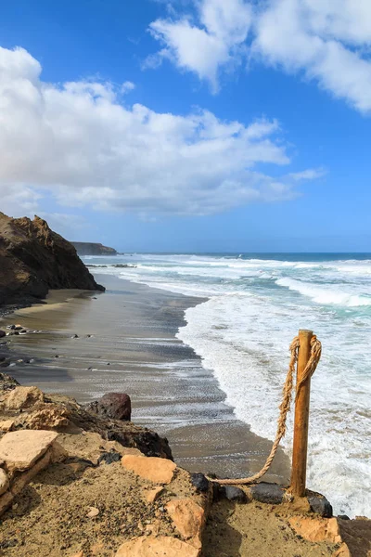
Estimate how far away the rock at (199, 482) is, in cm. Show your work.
Edge pixels: (199, 472), (199, 493)
Actual span: about 17.5 cm
Span in the image = 493 - 472 = 21 px
Focal length: about 380 px
Distance from the camera = focal length * actual span / span in the image = 380 * 17.5 / 21 = 316.7 cm
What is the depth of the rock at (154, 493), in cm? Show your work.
Edge pixels: (147, 502), (162, 486)
Actual span: about 17.4 cm
Span in the image = sqrt((162 - 147)^2 + (502 - 486)^2) = 22 px
Distance from the camera = focal length * actual span / span in the image = 380 * 17.4 / 22 = 300.5 cm
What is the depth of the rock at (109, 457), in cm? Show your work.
Edge pixels: (97, 460), (121, 457)
Actual span: about 22.4 cm
Span in the image = sqrt((121 - 97)^2 + (460 - 457)^2) = 24 px
Distance from the camera = focal length * actual span / span in the image = 380 * 22.4 / 24 = 354.7 cm
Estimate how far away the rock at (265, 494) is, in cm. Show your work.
Edge pixels: (249, 490), (284, 494)
Actual span: about 31.4 cm
Span in the image = sqrt((284 - 249)^2 + (494 - 490)^2) = 35 px
Distance from the camera = focal length * actual span / span in the image = 380 * 31.4 / 35 = 340.9 cm
